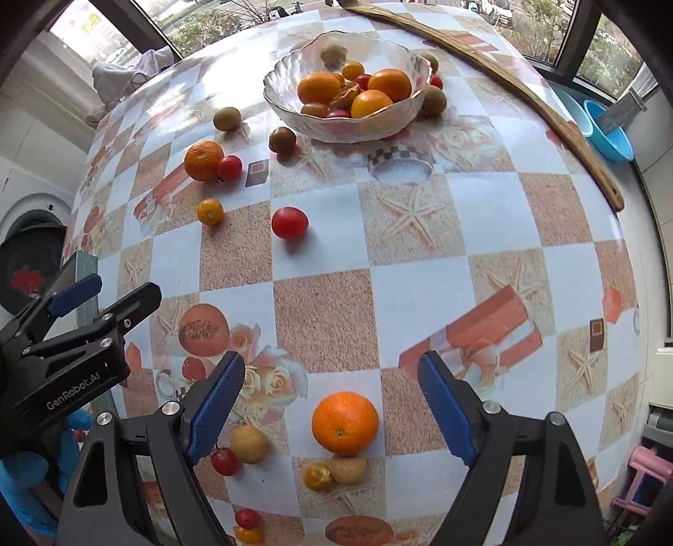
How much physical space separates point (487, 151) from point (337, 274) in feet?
0.52

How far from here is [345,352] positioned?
15.9 centimetres

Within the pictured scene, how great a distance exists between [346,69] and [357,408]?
26.3 centimetres

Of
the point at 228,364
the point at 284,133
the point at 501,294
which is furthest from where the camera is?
the point at 284,133

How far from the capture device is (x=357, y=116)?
15.6 centimetres

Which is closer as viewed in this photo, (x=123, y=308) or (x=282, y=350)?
(x=123, y=308)

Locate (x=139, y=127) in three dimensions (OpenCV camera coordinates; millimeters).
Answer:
(-302, -253, 266)

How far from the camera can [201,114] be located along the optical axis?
0.23 m

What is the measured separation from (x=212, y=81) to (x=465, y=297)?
39.2 centimetres

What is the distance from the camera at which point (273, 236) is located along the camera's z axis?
0.597ft

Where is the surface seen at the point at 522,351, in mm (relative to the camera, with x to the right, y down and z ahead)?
(129, 43, 135)

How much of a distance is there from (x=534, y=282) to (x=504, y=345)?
0.164 ft

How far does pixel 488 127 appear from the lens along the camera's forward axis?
0.16 meters

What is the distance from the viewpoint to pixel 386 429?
0.15 meters

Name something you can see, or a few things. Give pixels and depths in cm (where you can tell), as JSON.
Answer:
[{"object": "wooden strip", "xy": [526, 97]}, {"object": "bowl", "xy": [349, 122], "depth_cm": 13.7}, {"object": "yellow tomato", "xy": [318, 477], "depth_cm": 13.3}, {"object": "tan fruit", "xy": [249, 443], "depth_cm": 14.1}, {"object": "washing machine", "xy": [25, 248]}, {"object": "red tomato", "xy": [225, 461], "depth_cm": 14.6}]

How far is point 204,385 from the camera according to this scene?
8.2cm

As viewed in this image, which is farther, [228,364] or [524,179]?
[524,179]

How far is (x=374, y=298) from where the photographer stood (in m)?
0.16
